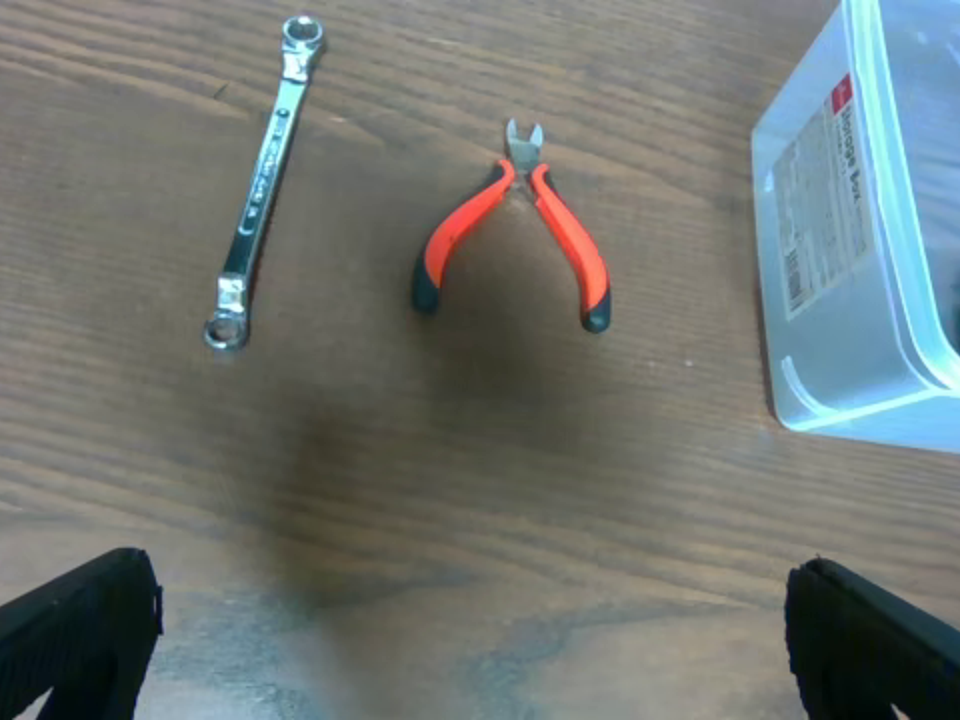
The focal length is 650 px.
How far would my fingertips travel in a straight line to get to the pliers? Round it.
10 inches from the fingertips.
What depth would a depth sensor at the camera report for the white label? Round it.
The white label sits about 9 inches away.
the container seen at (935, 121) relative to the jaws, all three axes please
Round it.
Roughly 9 inches right, 1 inch up and 11 inches forward.
